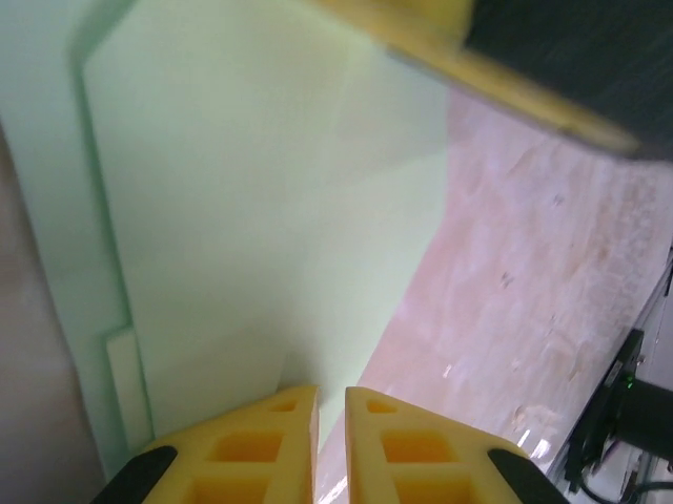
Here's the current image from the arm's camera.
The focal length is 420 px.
**What is the depth value of the spot at pixel (153,286)? A rough figure will do. Tell me briefly.**
Looks like 65 mm.

**What depth does the camera see the spot at pixel (171,226) at? A rough figure will do. Tell me briefly.**
About 65 mm from the camera.

**In terms of distance to the camera, which is greater: the spot at pixel (160,423) or the spot at pixel (583,224)? Answer in a sentence.**
The spot at pixel (583,224) is more distant.

**Give the depth of the spot at pixel (178,280) relative to the camera. A rough figure will do. Answer in a sentence.**
I'd say 68 mm.

**What's the camera depth reading for the spot at pixel (89,392)? A rough figure will do. Tell me briefly.**
About 62 mm.

**Less than 50 mm from the camera: is that where the spot at pixel (308,63) is? Write 1 for yes and 0 for no.**
0

